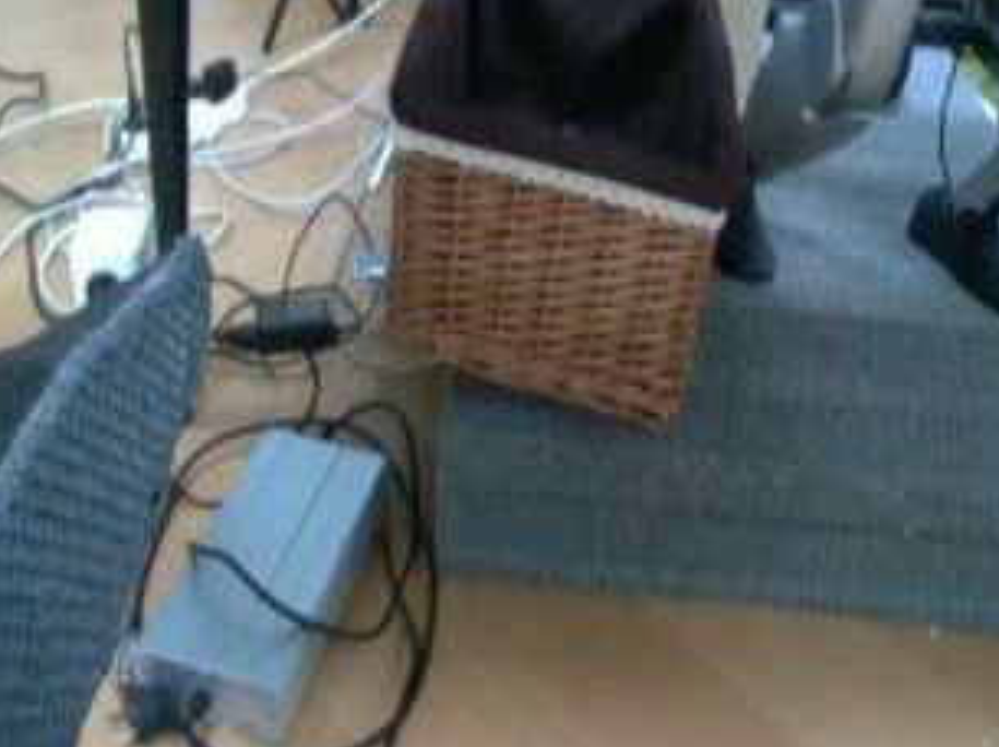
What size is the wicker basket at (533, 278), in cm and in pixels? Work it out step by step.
Real span ~ 28.4 cm
Opposite edges: (396, 242), (696, 321)
Apparent span = sqrt((696 - 396)**2 + (321 - 242)**2) = 310 px
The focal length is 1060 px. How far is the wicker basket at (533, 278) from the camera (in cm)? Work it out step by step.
Distance = focal length * real span / apparent span = 1060 * 28.4 / 310 = 97.1 cm
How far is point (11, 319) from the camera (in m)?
1.278
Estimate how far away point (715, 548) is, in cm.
100.5
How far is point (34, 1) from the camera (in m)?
2.035
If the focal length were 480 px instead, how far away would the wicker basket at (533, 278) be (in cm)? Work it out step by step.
Distance = focal length * real span / apparent span = 480 * 28.4 / 310 = 44.0 cm
